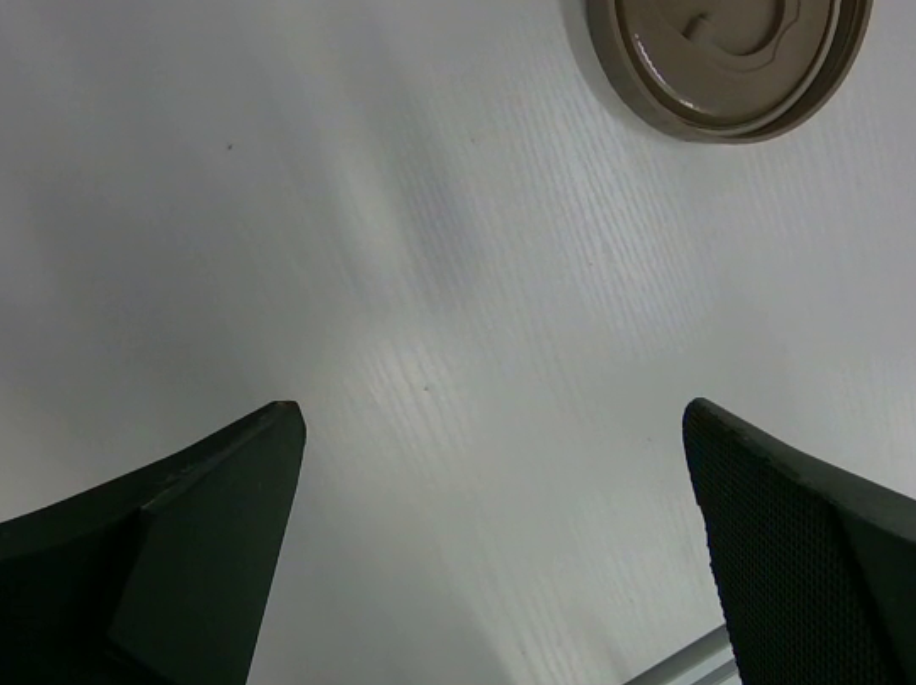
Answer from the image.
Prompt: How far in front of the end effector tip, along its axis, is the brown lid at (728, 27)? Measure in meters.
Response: Roughly 0.178 m

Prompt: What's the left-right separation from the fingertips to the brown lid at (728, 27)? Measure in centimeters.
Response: Right 9.4 cm

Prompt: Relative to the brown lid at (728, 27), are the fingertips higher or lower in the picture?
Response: Lower

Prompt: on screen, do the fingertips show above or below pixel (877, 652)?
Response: Above

